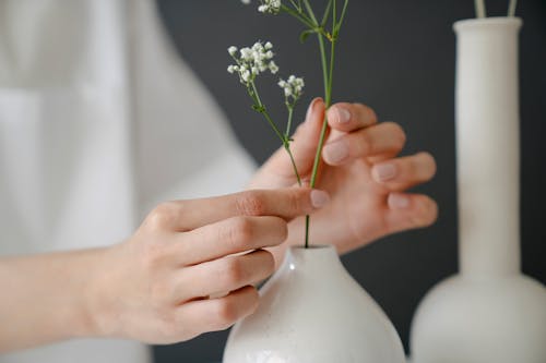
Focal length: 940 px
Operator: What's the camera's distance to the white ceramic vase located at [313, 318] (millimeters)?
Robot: around 487 millimetres
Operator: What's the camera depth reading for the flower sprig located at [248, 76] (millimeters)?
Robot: around 502 millimetres
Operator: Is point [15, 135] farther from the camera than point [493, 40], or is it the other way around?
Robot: point [15, 135]
